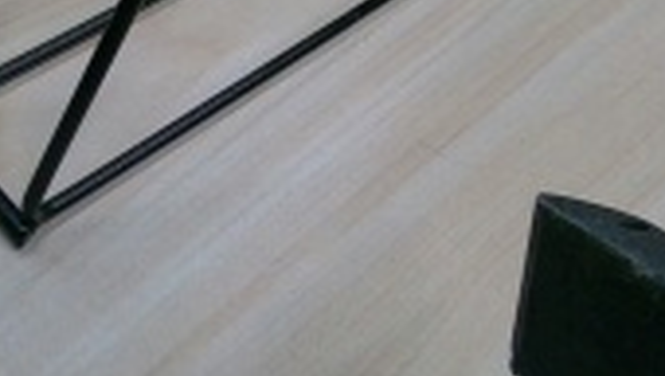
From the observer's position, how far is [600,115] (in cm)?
21.5

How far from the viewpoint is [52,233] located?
0.512 feet

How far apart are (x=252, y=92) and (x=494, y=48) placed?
0.211 ft

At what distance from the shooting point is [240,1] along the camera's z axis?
0.205 meters

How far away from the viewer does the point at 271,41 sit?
0.201m

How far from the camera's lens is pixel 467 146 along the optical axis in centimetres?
19.8

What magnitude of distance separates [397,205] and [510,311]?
3.0cm

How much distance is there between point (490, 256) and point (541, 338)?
83 millimetres

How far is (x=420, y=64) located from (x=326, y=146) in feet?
0.121

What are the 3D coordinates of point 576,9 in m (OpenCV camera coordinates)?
(0.061, -0.046, 0.235)

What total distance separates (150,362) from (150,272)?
0.018 metres

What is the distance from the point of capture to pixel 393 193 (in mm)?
185

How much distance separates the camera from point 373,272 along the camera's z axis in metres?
0.172

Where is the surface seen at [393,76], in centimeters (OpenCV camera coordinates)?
(1.3, -2.6, 20.4)

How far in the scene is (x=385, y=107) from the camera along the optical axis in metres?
0.198

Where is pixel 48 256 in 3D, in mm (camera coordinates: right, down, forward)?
(-53, 13, 153)

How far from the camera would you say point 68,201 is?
15.9 centimetres
